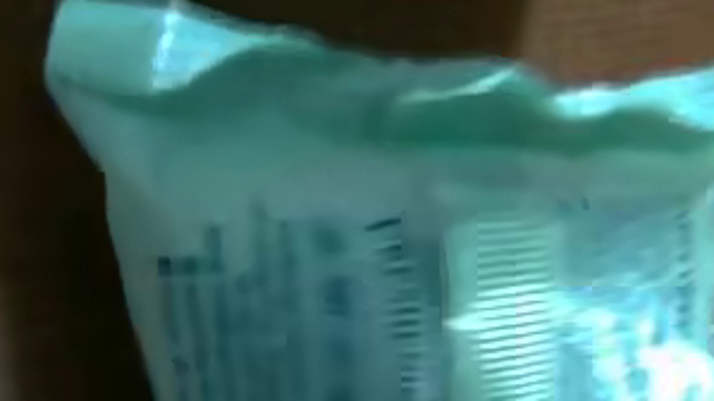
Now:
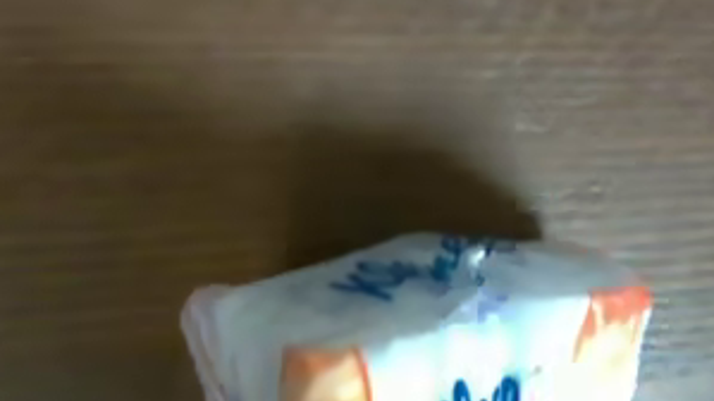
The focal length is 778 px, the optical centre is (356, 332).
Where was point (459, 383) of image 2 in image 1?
moved
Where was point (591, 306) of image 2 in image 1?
moved
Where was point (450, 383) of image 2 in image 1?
moved
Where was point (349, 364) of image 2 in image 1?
moved
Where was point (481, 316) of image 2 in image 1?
moved
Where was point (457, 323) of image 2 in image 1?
moved
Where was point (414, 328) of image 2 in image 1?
moved
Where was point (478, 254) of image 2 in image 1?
out of view
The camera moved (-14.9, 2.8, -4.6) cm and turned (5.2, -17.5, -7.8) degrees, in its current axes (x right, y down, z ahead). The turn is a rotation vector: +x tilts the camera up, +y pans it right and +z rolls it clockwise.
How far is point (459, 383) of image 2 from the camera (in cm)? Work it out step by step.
In image 1: it moved, so can't triangulate
Depth by eye ≈ 7.1 cm
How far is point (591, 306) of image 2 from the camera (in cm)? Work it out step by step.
In image 1: it moved, so can't triangulate
Depth by eye ≈ 7.9 cm
